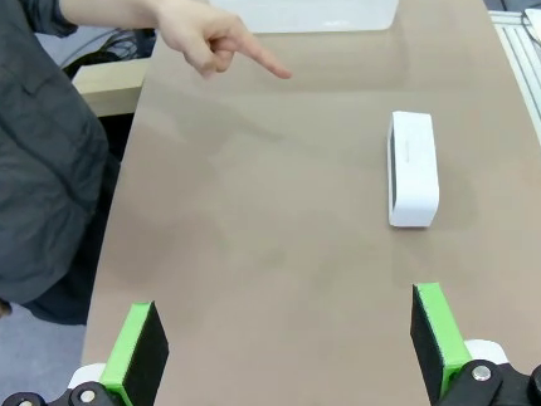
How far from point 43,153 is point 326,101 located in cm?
41.4

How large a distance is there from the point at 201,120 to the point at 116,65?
1247 mm

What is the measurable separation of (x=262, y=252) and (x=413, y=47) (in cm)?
41.9

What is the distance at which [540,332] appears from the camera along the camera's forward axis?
0.451 meters

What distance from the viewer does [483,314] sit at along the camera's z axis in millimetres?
472

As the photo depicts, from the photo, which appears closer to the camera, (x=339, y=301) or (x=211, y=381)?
(x=211, y=381)

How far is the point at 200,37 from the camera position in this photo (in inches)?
19.20

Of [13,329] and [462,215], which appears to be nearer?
[462,215]

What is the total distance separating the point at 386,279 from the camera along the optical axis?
0.507m

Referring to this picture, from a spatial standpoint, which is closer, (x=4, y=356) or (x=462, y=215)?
(x=462, y=215)

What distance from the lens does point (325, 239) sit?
0.539 metres

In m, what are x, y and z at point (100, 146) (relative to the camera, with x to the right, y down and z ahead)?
(-0.288, -0.093, 0.731)

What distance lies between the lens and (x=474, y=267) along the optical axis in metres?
0.501

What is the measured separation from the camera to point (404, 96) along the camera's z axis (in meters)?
0.636

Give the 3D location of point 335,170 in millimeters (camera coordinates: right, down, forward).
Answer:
(84, -42, 585)

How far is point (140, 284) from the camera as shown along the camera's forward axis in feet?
1.743

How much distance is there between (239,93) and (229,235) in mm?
231

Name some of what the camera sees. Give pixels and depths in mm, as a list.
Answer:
- bare white block clock [414, 166]: 494 mm
